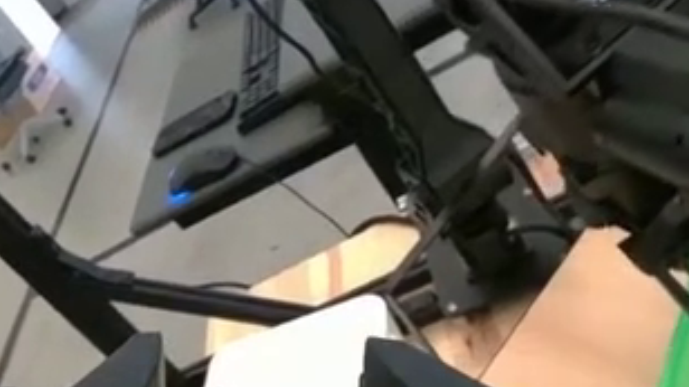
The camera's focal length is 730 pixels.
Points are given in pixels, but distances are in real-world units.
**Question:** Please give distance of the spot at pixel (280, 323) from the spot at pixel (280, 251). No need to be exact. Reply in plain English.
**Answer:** Just about 1810 mm.

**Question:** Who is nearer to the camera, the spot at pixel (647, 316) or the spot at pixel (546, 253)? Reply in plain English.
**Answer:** The spot at pixel (647, 316), by the look of it.

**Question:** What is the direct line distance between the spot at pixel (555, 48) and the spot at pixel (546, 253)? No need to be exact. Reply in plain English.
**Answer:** Around 387 mm, point to point.

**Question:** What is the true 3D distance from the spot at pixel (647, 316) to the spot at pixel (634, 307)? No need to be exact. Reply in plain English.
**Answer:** Just about 13 mm.

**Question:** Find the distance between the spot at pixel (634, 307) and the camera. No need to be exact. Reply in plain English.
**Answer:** 583 mm.

